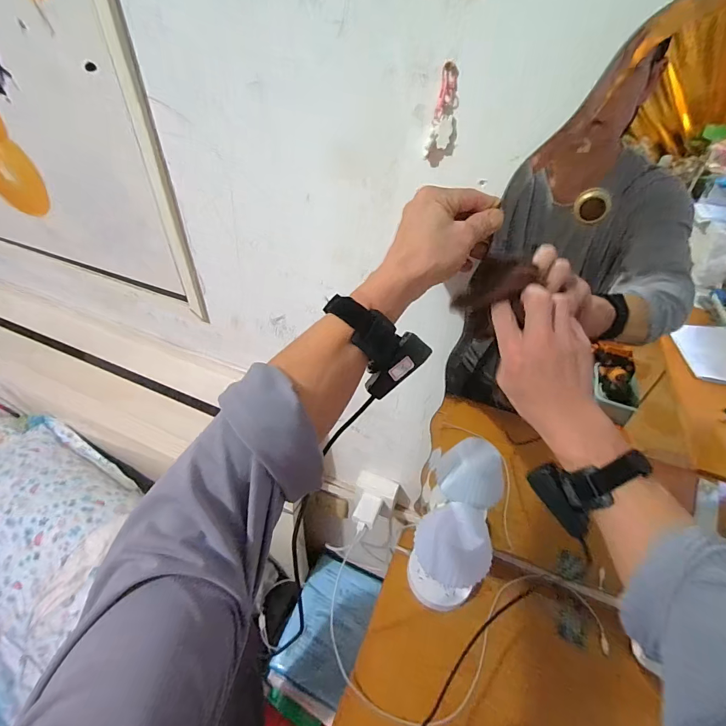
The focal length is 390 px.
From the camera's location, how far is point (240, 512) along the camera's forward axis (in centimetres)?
25.4

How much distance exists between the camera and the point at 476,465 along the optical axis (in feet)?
2.331

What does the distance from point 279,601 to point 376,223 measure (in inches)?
43.86

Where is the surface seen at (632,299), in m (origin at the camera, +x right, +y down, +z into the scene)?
(0.395, -0.093, 0.567)

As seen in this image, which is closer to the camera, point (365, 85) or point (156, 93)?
point (365, 85)

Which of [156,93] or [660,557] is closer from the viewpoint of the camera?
[660,557]

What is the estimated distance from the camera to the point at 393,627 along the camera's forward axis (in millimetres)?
737

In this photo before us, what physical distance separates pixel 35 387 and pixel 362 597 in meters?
1.375

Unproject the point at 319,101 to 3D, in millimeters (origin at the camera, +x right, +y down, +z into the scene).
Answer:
(-47, -284, 420)

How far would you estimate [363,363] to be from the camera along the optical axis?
0.339 m

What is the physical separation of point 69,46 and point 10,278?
0.783 meters

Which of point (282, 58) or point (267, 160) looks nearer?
point (282, 58)

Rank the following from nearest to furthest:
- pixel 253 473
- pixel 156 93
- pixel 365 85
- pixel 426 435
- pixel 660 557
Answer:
pixel 253 473, pixel 660 557, pixel 365 85, pixel 156 93, pixel 426 435

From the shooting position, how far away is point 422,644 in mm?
725

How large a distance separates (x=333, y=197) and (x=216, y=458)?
35.6 cm

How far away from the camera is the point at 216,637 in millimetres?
214

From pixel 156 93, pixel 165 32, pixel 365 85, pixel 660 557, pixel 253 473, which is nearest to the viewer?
pixel 253 473

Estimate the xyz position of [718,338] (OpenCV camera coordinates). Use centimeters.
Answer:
(129.1, -8.9, 140.6)

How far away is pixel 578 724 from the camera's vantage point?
0.620 m

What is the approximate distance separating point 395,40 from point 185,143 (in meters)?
0.323

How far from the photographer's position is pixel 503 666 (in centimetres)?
68.2

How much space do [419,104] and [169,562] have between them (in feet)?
1.423

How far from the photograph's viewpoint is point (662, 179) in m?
0.691
